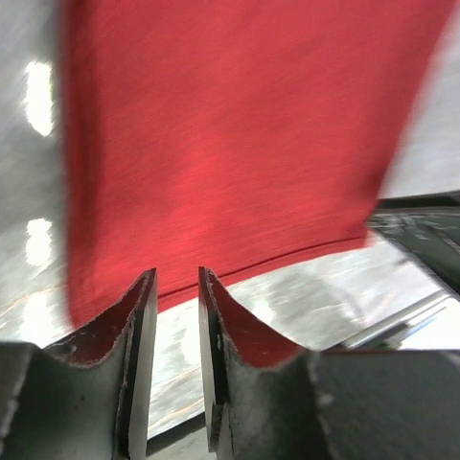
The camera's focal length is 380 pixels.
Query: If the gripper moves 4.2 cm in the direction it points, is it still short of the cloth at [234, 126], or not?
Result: yep
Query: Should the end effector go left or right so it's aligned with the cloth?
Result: right
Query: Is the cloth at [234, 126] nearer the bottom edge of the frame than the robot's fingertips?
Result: nope
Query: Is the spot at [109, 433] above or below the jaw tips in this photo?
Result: below
